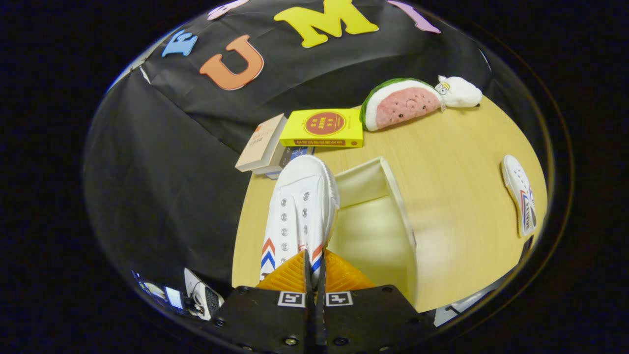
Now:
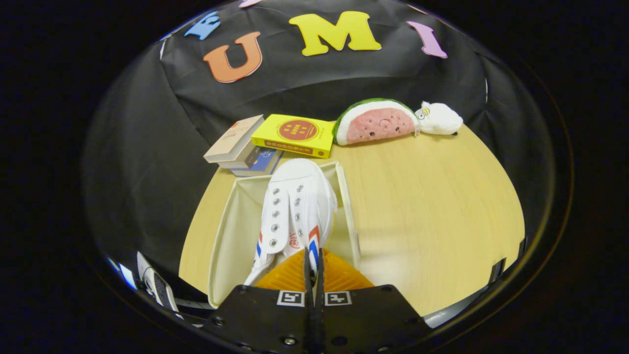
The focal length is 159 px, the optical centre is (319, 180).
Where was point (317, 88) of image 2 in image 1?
[330, 77]
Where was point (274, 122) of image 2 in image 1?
[299, 119]
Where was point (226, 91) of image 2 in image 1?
[237, 97]
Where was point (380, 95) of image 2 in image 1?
[397, 75]
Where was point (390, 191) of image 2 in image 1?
[431, 173]
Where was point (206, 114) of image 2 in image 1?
[224, 124]
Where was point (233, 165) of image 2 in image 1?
[267, 170]
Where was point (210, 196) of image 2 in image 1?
[251, 203]
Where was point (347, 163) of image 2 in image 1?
[382, 148]
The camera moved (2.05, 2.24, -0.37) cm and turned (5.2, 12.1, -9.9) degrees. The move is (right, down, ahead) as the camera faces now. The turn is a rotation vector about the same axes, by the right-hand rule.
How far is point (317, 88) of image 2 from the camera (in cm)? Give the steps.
Match in image 1: (330, 77)
Lens distortion: too large to triangulate
Depth ≈ 59.8 cm
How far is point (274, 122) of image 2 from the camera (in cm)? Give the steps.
Match in image 1: (299, 119)
Lens distortion: too large to triangulate
Depth ≈ 52.8 cm
